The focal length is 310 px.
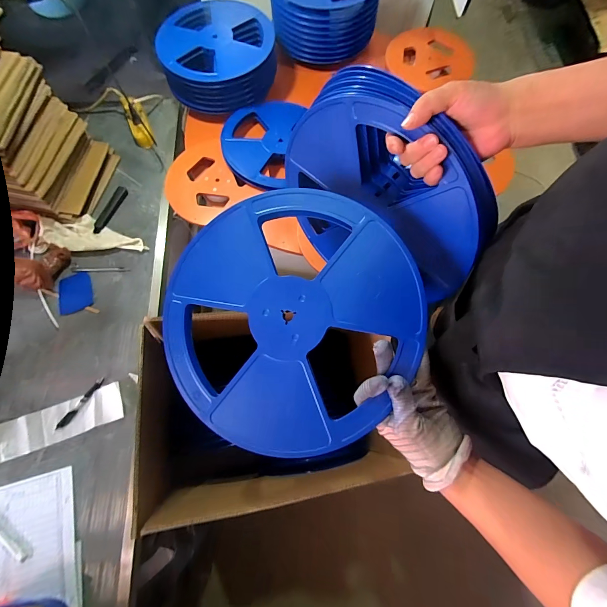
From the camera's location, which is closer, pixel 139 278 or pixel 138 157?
pixel 139 278

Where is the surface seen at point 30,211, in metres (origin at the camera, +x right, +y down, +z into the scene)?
(-0.699, -0.236, 0.800)

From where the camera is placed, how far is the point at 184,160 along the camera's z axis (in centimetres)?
83.2

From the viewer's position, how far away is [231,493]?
0.618 metres

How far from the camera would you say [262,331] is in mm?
380

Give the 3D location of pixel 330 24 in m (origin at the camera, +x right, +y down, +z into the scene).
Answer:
(0.075, -0.783, 0.876)

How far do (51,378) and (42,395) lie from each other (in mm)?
42

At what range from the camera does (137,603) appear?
80.0 centimetres

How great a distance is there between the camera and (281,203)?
15.64 inches

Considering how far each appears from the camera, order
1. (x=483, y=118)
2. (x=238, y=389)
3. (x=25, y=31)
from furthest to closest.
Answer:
(x=25, y=31) → (x=238, y=389) → (x=483, y=118)

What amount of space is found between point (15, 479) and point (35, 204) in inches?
26.02

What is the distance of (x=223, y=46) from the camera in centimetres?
83.4

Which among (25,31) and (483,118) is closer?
(483,118)

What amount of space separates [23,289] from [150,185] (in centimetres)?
42.6

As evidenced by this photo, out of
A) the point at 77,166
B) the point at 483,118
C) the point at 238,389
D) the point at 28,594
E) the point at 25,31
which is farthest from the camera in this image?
the point at 25,31

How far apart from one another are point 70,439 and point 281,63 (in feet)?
3.867

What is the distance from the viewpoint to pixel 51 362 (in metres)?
0.776

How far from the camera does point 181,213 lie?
781mm

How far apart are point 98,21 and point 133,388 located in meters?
1.785

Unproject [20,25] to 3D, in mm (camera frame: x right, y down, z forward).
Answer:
(-1240, -1217, 1366)

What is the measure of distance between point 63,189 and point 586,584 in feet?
3.899

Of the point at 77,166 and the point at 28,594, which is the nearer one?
the point at 28,594

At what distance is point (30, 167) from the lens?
739 mm
